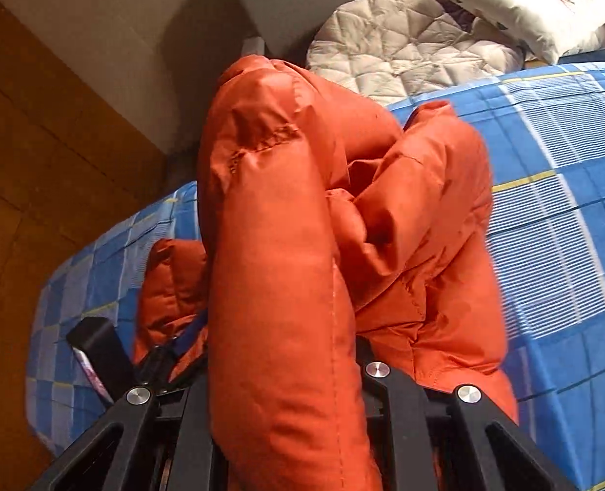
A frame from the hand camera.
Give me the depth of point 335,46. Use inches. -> Point 335,46 sits about 24 inches away.
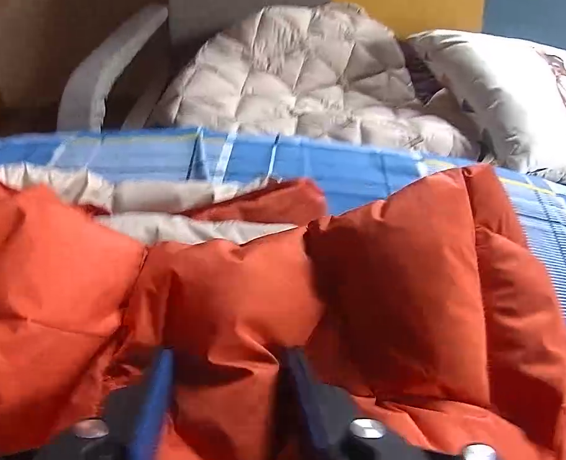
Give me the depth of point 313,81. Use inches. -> Point 313,81 sits about 26 inches away.
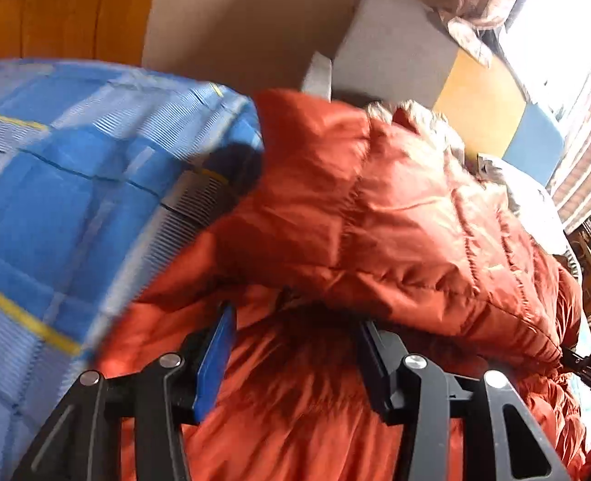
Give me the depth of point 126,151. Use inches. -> Point 126,151 sits about 7 inches away.
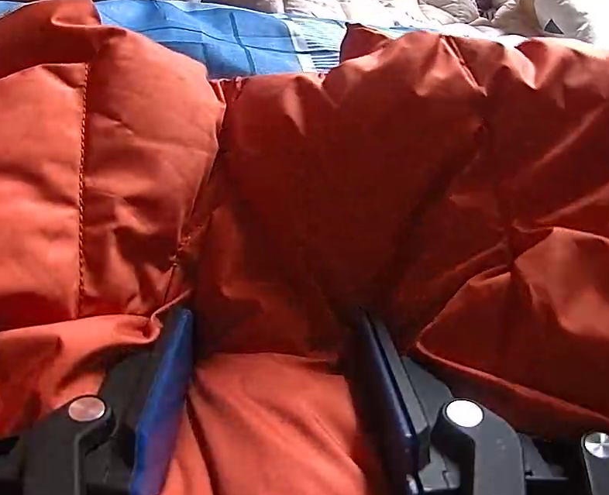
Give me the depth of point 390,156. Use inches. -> Point 390,156 sits about 5 inches away.
